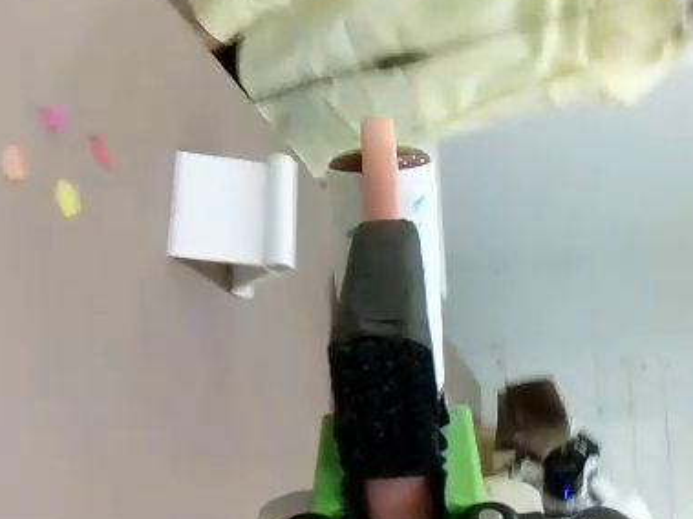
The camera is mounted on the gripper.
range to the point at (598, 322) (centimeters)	388.1
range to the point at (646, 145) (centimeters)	309.1
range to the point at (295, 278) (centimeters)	85.1
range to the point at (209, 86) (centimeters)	67.4
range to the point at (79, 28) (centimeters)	47.2
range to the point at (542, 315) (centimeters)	402.5
